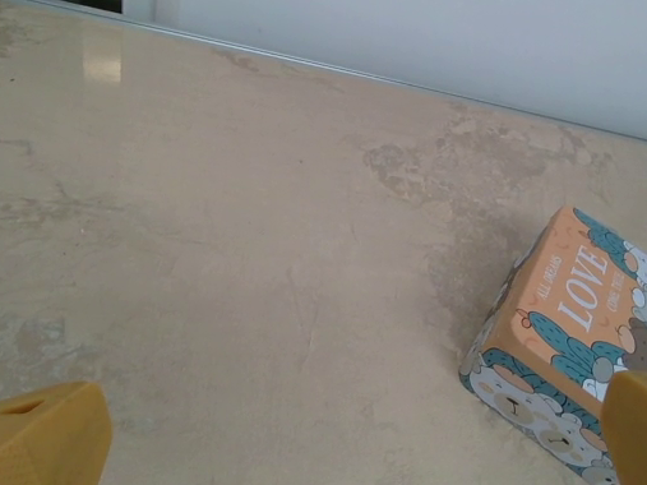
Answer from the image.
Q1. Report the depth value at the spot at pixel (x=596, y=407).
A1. 29.6 centimetres

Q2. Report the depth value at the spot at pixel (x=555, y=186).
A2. 56.3 centimetres

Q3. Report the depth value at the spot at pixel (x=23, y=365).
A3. 28.5 centimetres

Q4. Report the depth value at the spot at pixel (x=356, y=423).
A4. 32.0 centimetres

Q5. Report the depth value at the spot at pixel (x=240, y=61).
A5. 53.5 centimetres

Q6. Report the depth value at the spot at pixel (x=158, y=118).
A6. 44.1 centimetres

